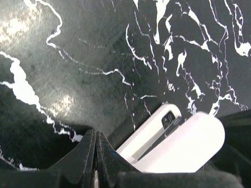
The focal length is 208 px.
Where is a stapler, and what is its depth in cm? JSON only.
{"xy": [181, 146], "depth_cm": 13.7}
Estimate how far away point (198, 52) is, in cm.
19.3
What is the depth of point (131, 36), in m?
0.154
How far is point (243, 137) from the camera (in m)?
0.143
